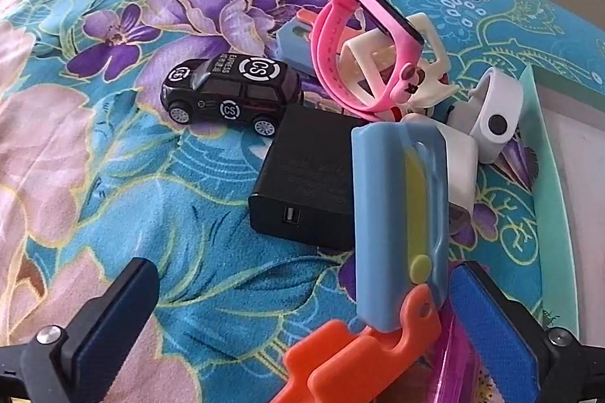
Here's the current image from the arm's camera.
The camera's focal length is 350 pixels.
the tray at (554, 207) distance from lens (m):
0.136
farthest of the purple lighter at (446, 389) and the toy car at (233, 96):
toy car
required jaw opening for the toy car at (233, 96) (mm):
36
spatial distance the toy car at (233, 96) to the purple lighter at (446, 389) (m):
0.155
